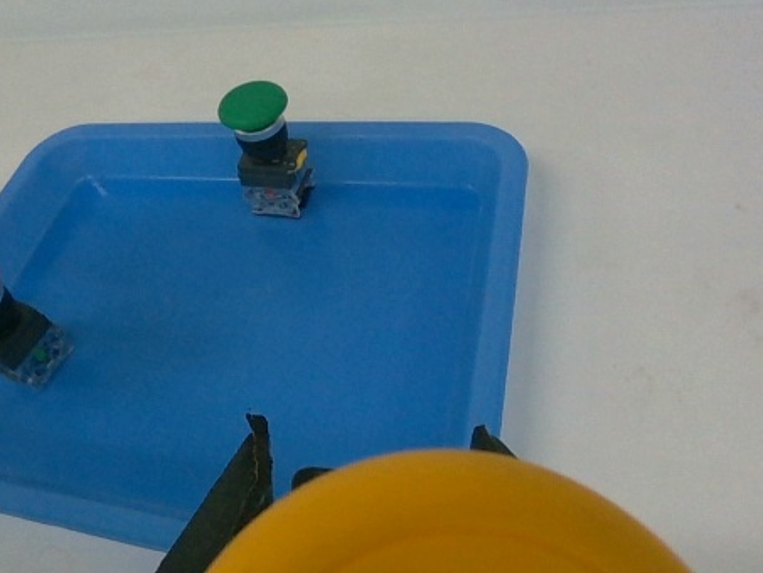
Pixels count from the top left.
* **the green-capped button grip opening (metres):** 0.036
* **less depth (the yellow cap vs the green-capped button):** yellow cap
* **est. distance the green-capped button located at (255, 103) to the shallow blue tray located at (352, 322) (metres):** 0.127
